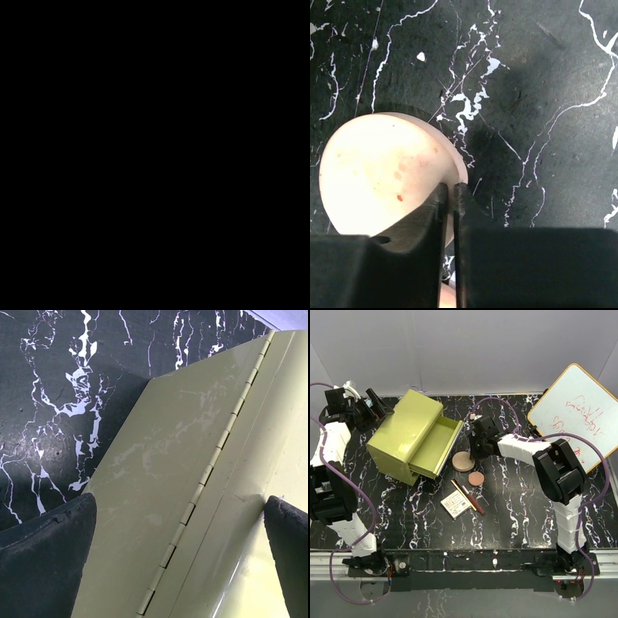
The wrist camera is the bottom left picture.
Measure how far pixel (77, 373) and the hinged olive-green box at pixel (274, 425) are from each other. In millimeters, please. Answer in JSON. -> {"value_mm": 213}
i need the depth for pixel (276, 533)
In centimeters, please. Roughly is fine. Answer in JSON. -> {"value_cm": 12}
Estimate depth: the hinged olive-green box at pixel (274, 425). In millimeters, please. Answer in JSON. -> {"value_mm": 154}
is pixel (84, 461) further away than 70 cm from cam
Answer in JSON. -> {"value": false}
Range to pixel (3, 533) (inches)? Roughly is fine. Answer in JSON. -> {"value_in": 4}
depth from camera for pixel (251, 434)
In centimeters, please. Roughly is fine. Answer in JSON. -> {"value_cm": 16}
